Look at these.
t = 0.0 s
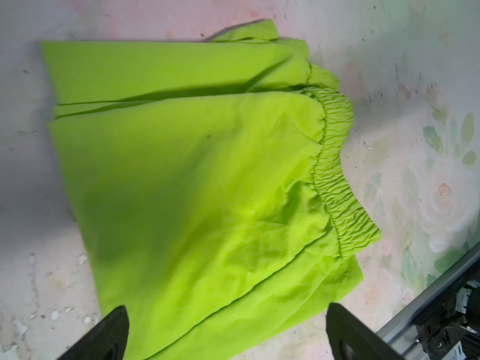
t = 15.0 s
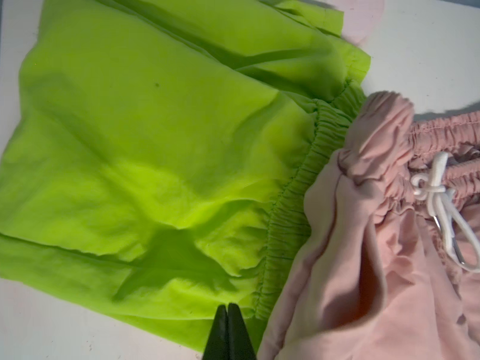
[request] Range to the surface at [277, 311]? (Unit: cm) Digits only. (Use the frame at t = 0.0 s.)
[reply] 20
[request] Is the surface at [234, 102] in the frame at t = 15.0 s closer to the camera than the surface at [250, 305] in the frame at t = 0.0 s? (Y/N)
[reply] Y
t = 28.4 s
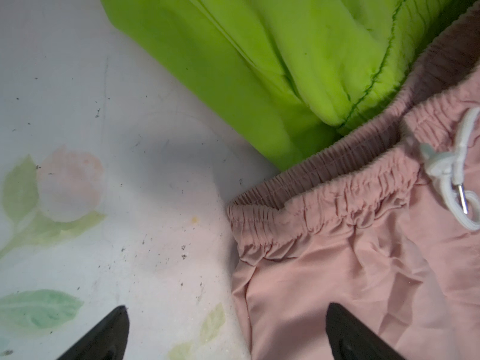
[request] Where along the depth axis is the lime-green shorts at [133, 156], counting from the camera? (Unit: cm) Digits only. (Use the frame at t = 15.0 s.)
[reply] 15
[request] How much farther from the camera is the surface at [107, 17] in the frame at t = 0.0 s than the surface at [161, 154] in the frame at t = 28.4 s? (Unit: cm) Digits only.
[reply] 4
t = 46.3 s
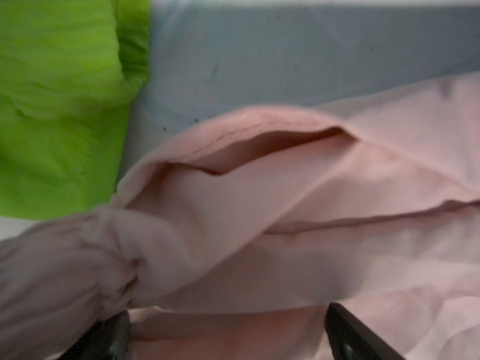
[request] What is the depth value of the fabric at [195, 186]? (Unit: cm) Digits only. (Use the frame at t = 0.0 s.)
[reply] 18
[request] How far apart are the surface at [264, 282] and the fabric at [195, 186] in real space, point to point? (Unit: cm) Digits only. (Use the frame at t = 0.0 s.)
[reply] 11
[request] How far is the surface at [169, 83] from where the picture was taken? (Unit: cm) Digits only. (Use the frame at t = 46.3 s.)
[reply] 11
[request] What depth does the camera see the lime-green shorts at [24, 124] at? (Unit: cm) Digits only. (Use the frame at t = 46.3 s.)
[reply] 8
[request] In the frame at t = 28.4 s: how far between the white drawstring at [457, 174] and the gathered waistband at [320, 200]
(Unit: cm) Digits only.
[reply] 8
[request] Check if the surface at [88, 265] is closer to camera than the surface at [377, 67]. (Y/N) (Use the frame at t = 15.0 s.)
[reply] Y
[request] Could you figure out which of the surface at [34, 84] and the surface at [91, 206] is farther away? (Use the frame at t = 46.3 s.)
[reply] surface at [91, 206]
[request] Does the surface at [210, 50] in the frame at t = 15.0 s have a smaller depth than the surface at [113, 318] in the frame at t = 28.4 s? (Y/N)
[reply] N
